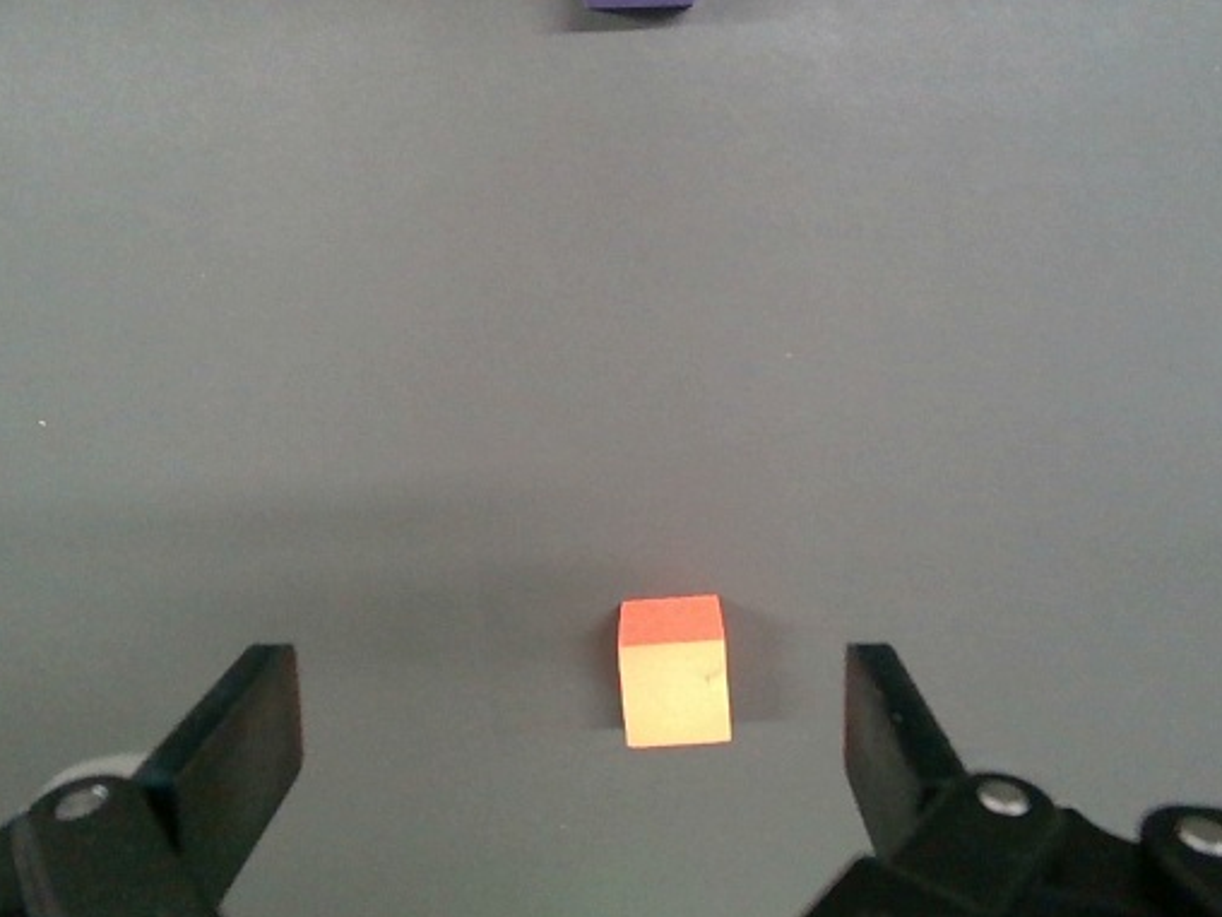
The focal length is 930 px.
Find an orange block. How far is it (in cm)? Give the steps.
Position in the image: (674, 699)
Edges: (668, 597), (678, 744)
Size in the image = √((678 − 668)² + (744 − 597)²) = 147 px
Real size ≈ 8.4 cm
Distance = focal length × real size ÷ size in the image = 930 × 8.4 ÷ 147 = 53.1 cm
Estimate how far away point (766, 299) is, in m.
0.55
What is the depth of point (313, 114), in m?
0.54
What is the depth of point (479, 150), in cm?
54.3
